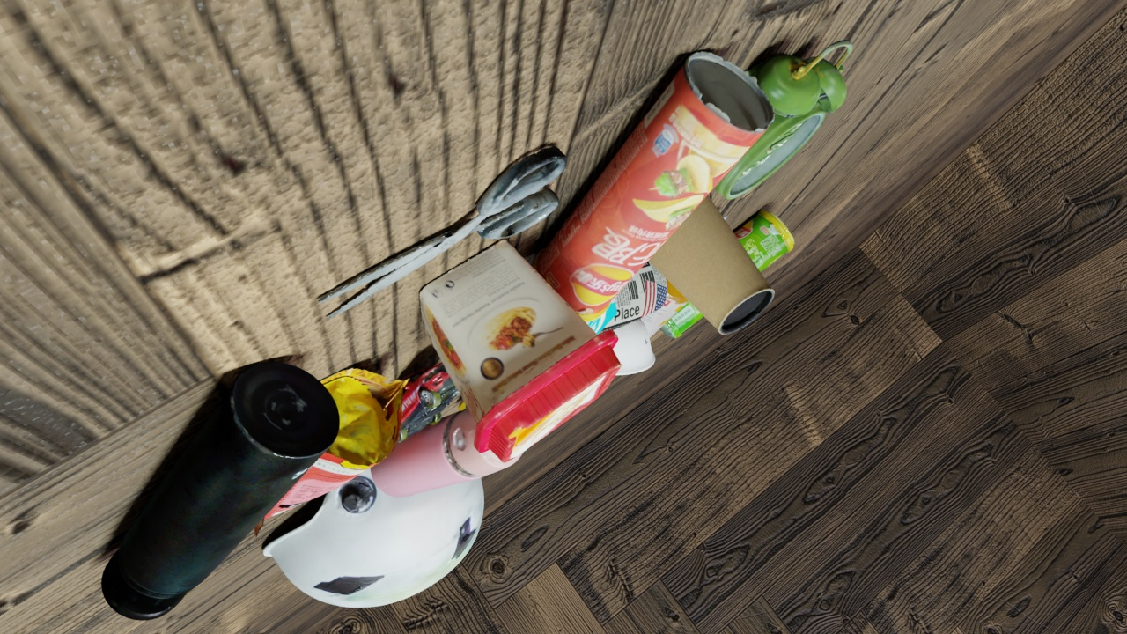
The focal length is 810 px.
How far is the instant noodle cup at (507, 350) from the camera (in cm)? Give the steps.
Edge pixels: (445, 272), (561, 425)
Actual span parallel to the image plane ≈ 13.9 cm
Apparent span = √((561 − 445)² + (425 − 272)²) = 192 px
Distance from the camera = focal length × actual span ÷ apparent span = 810 × 13.9 ÷ 192 = 58.6 cm
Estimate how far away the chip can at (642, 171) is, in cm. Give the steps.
Edge pixels: (742, 69), (567, 302)
Actual span parallel to the image plane ≈ 21.0 cm
Apparent span = √((742 − 567)² + (302 − 69)²) = 291 px
Distance from the camera = focal length × actual span ÷ apparent span = 810 × 21.0 ÷ 291 = 58.5 cm
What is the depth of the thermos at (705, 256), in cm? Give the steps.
Edge pixels: (680, 225), (754, 320)
Actual span parallel to the image plane ≈ 11.3 cm
Apparent span = √((754 − 680)² + (320 − 225)²) = 120 px
Distance from the camera = focal length × actual span ÷ apparent span = 810 × 11.3 ÷ 120 = 76.3 cm
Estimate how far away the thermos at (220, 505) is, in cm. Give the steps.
Edge pixels: (314, 377), (106, 603)
Actual span parallel to the image plane ≈ 20.8 cm
Apparent span = √((314 − 106)² + (603 − 377)²) = 307 px
Distance from the camera = focal length × actual span ÷ apparent span = 810 × 20.8 ÷ 307 = 54.9 cm
